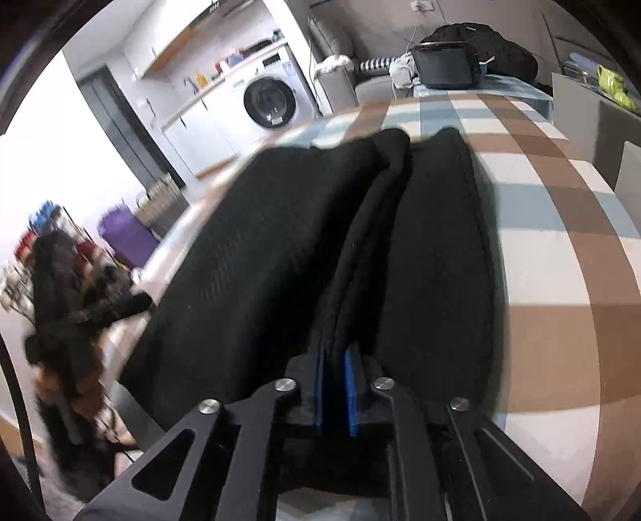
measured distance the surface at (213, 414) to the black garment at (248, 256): 5.2 in
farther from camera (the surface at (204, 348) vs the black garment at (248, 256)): The black garment at (248, 256)
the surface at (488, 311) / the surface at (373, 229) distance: 3.3 in
